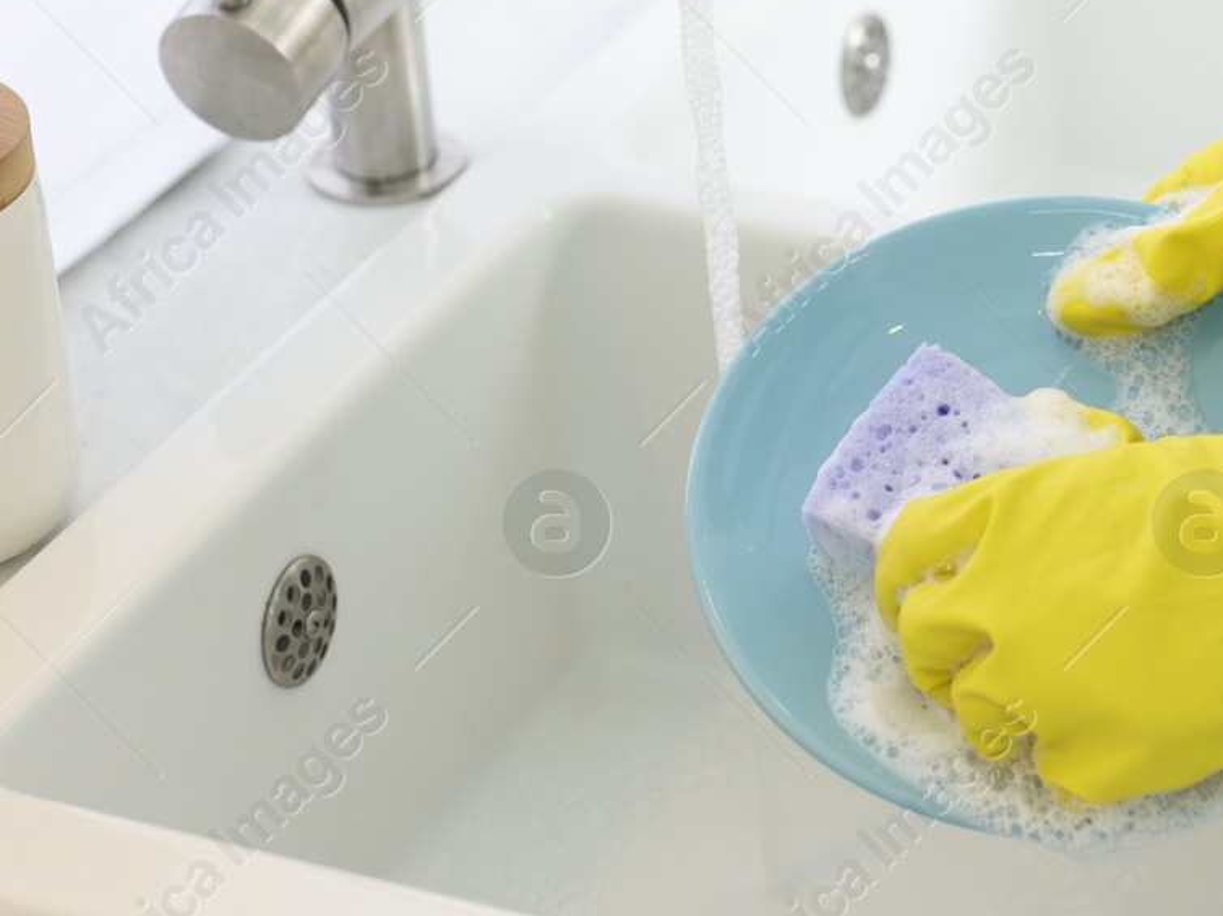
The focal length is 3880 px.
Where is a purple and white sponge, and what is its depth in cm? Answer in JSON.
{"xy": [938, 446], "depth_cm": 118.5}
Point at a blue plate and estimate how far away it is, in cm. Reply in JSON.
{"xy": [1024, 352], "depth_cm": 128.4}
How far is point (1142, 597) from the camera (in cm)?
107.8
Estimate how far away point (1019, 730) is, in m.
1.10
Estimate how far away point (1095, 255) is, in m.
1.28
